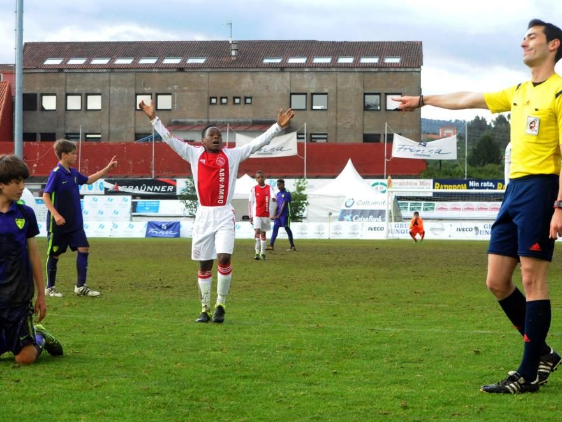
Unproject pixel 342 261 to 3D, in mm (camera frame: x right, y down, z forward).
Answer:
(1468, 1196, 20965)

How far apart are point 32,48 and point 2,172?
72657mm

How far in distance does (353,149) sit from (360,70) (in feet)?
32.9

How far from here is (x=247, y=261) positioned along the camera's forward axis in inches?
831

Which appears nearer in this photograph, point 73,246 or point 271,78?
point 73,246

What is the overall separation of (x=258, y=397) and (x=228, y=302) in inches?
231

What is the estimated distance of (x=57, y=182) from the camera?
1190 cm

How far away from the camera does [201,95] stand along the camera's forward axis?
7121 cm

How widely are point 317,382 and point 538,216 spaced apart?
1.81 metres

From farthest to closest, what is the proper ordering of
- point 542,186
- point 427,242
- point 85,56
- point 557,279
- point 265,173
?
point 85,56, point 265,173, point 427,242, point 557,279, point 542,186

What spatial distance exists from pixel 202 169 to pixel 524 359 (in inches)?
183

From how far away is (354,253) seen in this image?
25069mm

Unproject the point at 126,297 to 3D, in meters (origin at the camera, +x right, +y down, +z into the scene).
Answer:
(-2.11, 1.18, 12.02)

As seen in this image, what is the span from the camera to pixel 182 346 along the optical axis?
7461 millimetres

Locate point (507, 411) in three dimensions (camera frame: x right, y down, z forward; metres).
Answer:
(1.31, 1.16, 5.12)

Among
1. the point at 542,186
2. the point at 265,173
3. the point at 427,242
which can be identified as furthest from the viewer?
the point at 265,173

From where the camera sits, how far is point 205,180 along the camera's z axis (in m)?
9.45

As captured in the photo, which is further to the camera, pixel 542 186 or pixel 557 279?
pixel 557 279

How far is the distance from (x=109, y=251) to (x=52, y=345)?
1857 centimetres

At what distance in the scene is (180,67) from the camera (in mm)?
71310

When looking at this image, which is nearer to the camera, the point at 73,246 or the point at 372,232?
the point at 73,246

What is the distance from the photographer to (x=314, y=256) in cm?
2296

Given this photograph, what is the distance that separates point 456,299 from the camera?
38.9 feet
